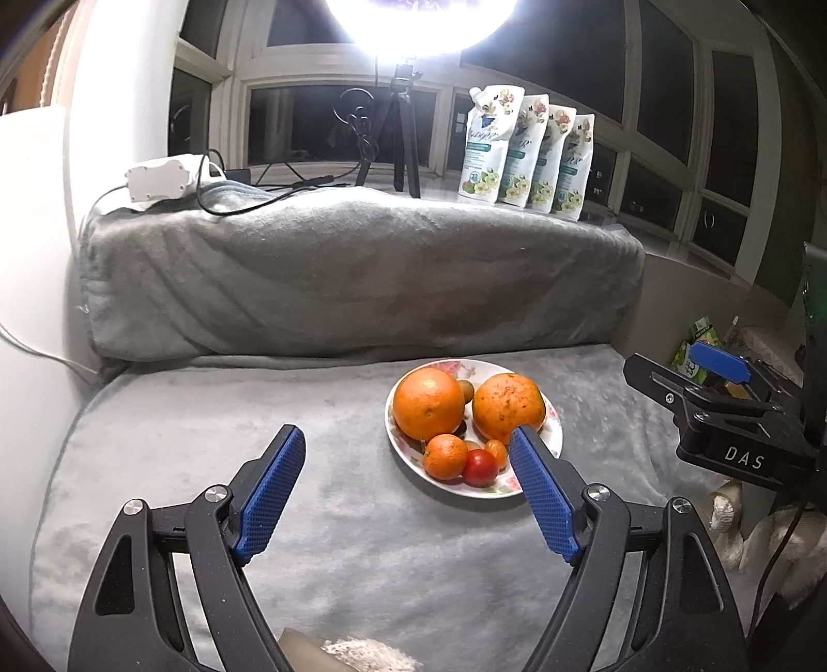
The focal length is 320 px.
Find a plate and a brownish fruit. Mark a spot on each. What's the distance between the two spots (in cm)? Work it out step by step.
Plate: pixel (478, 371), depth: about 36.6 cm
Brownish fruit: pixel (506, 402), depth: about 28.1 cm
Gap in the image plane: about 2.3 cm
Depth gap = 36.6 - 28.1 = 8.5 cm
Distance = sqrt(gap in the image plane^2 + depth gap^2) = sqrt(2.3^2 + 8.5^2) = 8.8 cm
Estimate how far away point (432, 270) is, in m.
0.345
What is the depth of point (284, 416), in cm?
31.0
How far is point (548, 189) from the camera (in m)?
0.504
